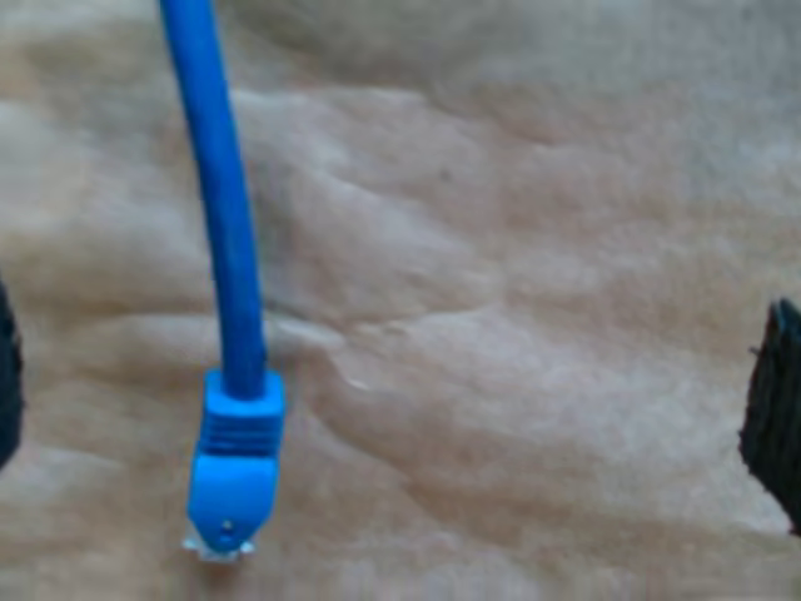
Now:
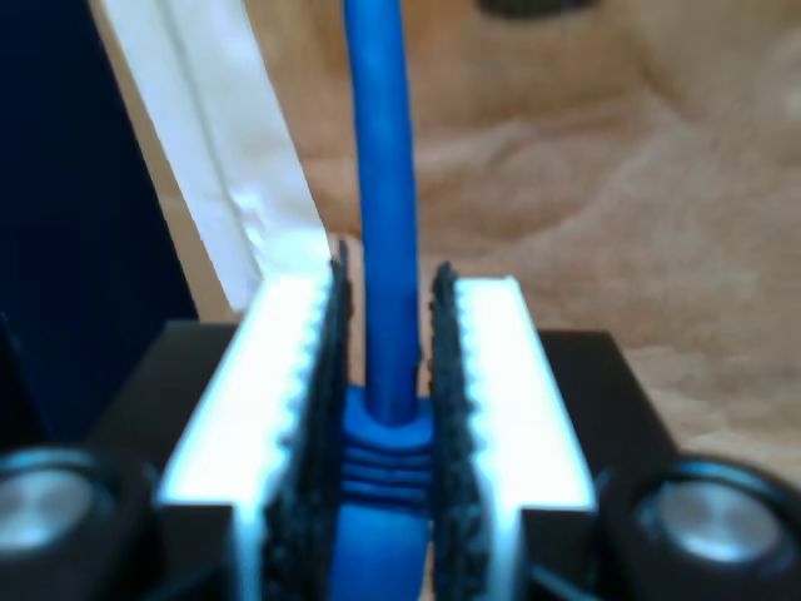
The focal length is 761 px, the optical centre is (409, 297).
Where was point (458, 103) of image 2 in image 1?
out of view
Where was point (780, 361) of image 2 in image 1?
[602, 172]
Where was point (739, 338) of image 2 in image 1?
[533, 101]
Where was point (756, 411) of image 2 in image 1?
[530, 275]
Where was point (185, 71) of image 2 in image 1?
out of view
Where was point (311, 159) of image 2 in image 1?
out of view
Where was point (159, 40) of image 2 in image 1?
out of view
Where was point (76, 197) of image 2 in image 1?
out of view
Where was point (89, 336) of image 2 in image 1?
out of view
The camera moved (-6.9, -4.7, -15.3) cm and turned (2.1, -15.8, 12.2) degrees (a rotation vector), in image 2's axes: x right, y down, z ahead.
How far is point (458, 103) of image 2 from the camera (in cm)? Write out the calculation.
Match in image 1: out of view, so can't triangulate
Depth by eye ≈ 25.1 cm
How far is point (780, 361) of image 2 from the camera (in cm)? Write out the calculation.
Match in image 1: (602, 172)
Lens distortion: small
With the camera's turn undone = (602, 172) rotated by (-2.1, 15.8, -12.2) degrees = (812, 122)
Shift in y = 122 - 361 = -239 px
Pixels from centre = 122 - 297 = -175 px
Depth = (focal length × move down - pixels from centre × move ahead) / shift = (761 × (-4.7) - (-175) × (-15.3)) / (-239) = (-3576.7 - 2677.5) / (-239) = -6254.2 / (-239) = 26.2 cm
